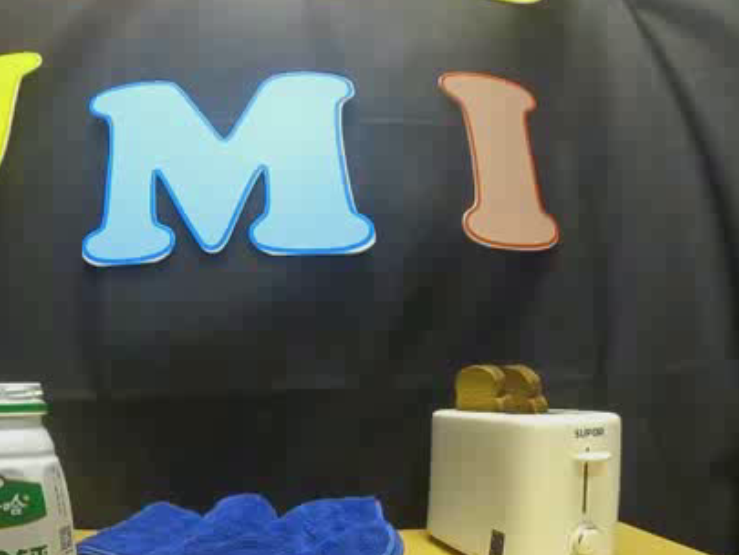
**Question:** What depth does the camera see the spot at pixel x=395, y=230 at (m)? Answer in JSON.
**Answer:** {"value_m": 0.66}

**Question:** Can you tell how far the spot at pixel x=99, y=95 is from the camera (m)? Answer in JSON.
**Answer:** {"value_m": 0.59}

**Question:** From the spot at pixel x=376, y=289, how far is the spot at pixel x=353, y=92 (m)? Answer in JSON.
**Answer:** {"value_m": 0.27}

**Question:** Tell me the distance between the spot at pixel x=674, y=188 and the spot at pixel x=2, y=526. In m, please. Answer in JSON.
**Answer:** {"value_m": 0.76}

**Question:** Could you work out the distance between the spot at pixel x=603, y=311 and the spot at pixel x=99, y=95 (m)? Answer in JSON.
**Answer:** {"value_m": 0.65}

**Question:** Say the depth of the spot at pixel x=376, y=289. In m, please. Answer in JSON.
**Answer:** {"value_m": 0.65}

